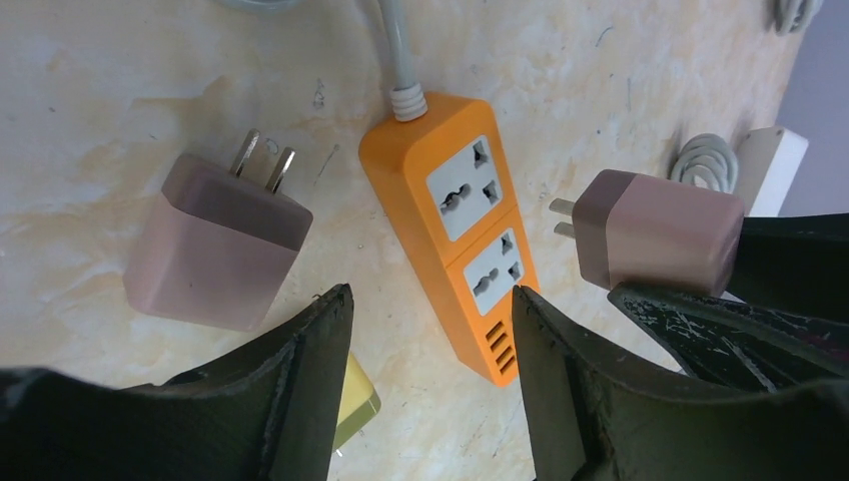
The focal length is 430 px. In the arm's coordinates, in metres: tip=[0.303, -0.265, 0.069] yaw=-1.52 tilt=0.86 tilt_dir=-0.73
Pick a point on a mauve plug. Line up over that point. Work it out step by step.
Mauve plug: pixel (656, 225)
Spot straight below the gripper: (353, 256)
Gap right in the picture: about 0.043 m
Gap up in the picture: about 0.029 m
Picture right, in the arm's axes = (cos(yaw), sin(yaw)) = (cos(-1.52), sin(-1.52)) = (0.051, -0.999)
Picture up, in the arm's axes = (-sin(yaw), cos(yaw)) = (0.999, 0.051)
Move = gap right * picture right + gap up * picture up = 0.043 * (0.051, -0.999) + 0.029 * (0.999, 0.051) = (0.031, -0.041) m
Goal = tip + move = (0.303, -0.265) + (0.031, -0.041) = (0.334, -0.306) m
Length of the move = sqrt(0.031^2 + (-0.041)^2) = 0.051 m
Lined up already (within 0.02 m)? 0.051 >= 0.02, so no
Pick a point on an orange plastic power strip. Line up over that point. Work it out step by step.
Orange plastic power strip: pixel (404, 149)
Spot straight below the gripper: (353, 256)
Gap right in the picture: about 0.004 m
Gap up in the picture: about 0.048 m
Picture right, in the arm's axes = (cos(yaw), sin(yaw)) = (cos(-1.52), sin(-1.52)) = (0.051, -0.999)
Picture up, in the arm's axes = (-sin(yaw), cos(yaw)) = (0.999, 0.051)
Move = gap right * picture right + gap up * picture up = 0.004 * (0.051, -0.999) + 0.048 * (0.999, 0.051) = (0.048, -0.002) m
Goal = tip + move = (0.303, -0.265) + (0.048, -0.002) = (0.351, -0.267) m
Length of the move = sqrt(0.048^2 + (-0.002)^2) = 0.048 m
Lined up already (within 0.02 m)? 0.048 >= 0.02, so no
